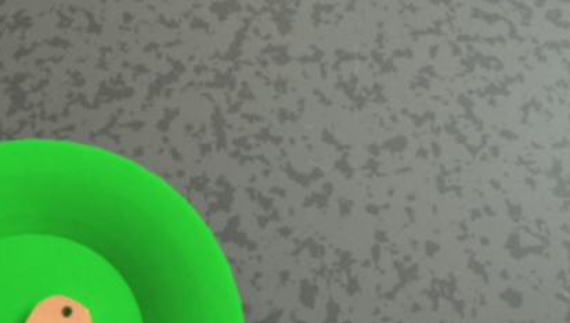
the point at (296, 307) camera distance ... 8.2 inches.
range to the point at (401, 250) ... 8.8 inches.
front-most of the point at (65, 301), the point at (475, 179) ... The point at (65, 301).
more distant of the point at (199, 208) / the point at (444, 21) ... The point at (444, 21).
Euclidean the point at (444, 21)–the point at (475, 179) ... 3.3 inches.
